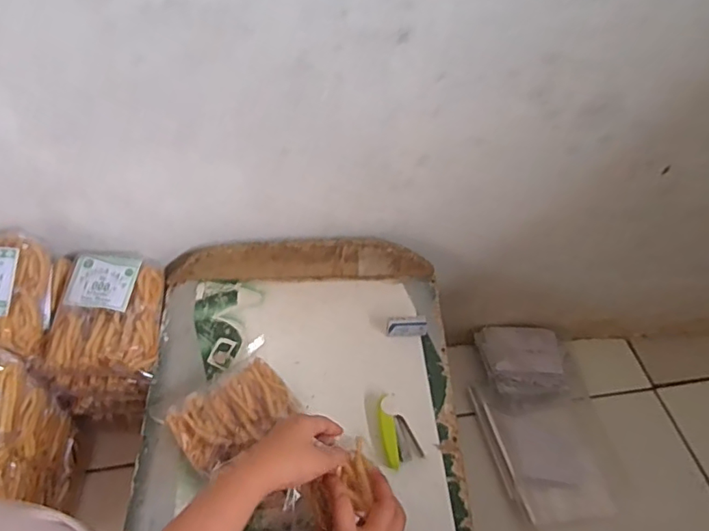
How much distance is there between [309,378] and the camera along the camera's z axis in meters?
0.71

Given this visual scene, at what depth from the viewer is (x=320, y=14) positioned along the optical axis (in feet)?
1.78

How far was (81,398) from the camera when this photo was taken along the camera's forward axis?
2.472 feet

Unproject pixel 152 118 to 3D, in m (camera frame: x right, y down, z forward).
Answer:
(-0.234, -0.168, 0.622)

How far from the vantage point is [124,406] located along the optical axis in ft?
2.56

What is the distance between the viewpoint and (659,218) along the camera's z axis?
0.78m

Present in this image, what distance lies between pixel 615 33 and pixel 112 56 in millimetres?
507

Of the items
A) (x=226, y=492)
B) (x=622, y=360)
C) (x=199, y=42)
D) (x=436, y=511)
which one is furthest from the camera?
(x=622, y=360)

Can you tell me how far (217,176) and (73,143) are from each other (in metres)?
0.17

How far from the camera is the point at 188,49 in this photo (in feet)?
1.83

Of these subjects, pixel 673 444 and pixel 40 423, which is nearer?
pixel 40 423

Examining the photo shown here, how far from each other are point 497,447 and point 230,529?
501mm

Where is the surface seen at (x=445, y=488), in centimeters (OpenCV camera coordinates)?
(10.3, 26.1, 63.0)

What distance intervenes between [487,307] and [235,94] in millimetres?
519

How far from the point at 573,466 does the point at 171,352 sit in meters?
0.58

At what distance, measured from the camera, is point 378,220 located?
2.501ft

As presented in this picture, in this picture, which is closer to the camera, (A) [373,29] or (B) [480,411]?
(A) [373,29]

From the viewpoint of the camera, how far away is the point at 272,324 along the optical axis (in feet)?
2.46

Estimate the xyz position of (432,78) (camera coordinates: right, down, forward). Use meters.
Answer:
(0.080, -0.196, 0.601)

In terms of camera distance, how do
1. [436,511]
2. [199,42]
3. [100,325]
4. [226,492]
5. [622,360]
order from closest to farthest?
[226,492], [199,42], [436,511], [100,325], [622,360]

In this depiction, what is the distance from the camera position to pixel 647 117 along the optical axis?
655 mm

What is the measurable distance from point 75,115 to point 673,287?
892 millimetres

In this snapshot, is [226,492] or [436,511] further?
[436,511]
